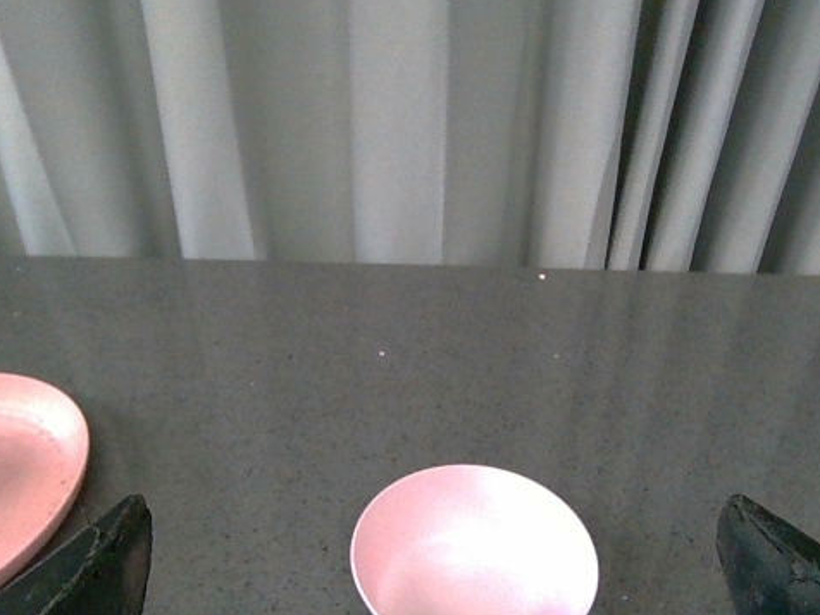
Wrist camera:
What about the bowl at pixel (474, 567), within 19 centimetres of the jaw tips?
No.

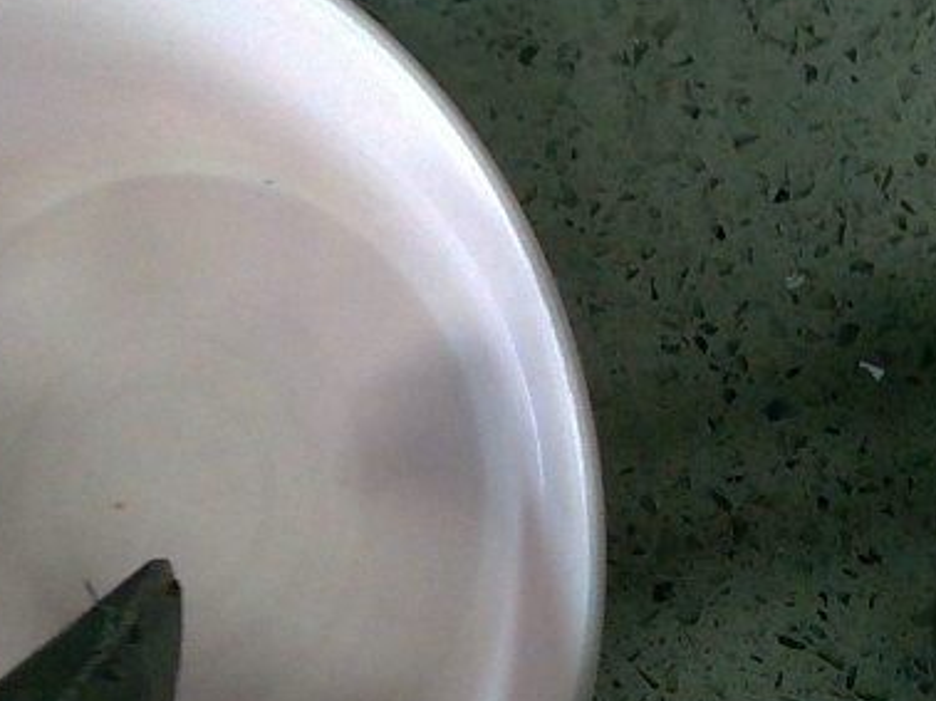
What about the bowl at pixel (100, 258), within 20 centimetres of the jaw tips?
Yes.

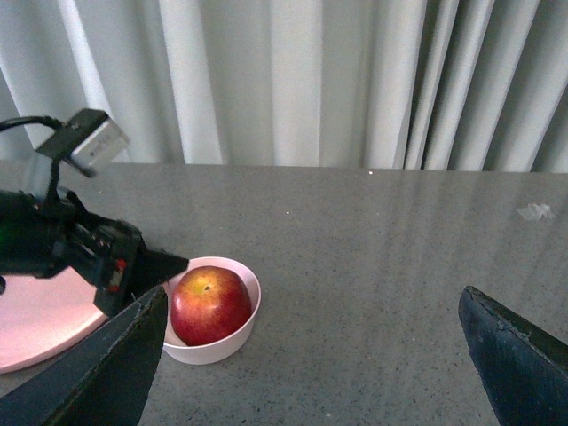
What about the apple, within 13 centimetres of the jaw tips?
No.

